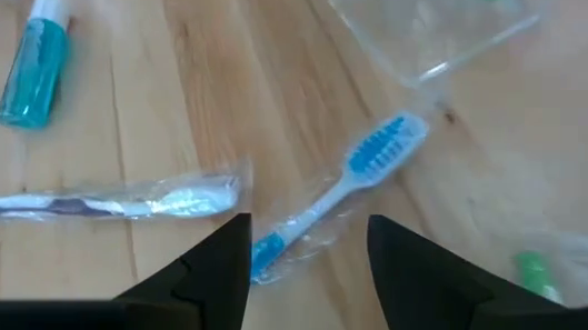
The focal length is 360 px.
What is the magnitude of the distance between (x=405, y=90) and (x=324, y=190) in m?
0.050

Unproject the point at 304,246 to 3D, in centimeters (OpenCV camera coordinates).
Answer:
(0.4, 3.1, 13.6)

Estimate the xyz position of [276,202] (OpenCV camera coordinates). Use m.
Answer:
(-0.007, 0.015, 0.147)

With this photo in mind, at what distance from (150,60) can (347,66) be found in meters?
0.117

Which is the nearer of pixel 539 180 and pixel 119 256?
pixel 539 180

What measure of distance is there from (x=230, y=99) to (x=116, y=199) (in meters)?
0.076

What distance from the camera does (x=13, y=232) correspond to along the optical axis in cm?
19.9

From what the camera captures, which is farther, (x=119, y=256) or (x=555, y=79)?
(x=119, y=256)

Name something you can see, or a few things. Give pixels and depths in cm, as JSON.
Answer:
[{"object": "blue toothbrush", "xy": [348, 182], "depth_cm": 13.3}]

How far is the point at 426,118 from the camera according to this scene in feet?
0.447

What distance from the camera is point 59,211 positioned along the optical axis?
0.185 m

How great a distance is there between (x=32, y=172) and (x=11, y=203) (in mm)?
24

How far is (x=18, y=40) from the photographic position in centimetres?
26.9

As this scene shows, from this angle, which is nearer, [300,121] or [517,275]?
[517,275]

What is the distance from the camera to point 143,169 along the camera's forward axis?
0.587 feet

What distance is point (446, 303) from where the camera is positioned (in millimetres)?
67

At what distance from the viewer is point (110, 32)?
0.227 m

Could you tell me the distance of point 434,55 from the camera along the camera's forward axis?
0.469 feet
